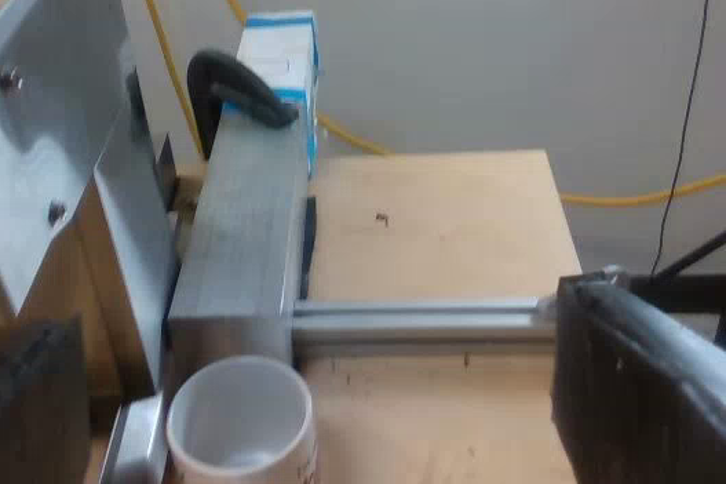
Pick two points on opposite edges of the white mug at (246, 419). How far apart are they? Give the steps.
True span ≈ 8.1 cm
Endpoints: (167, 419), (314, 419)
Span in pixels = 314 - 167 = 147 px
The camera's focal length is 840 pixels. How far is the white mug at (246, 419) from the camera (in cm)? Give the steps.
Distance from the camera = focal length * true span / span in pixels = 840 * 8.1 / 147 = 46.3 cm
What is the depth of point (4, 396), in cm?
8.4
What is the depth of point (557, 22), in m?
1.153
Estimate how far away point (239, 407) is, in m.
0.505
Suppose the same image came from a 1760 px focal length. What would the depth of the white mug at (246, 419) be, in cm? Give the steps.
Distance from the camera = focal length * true span / span in pixels = 1760 * 8.1 / 147 = 97.0 cm
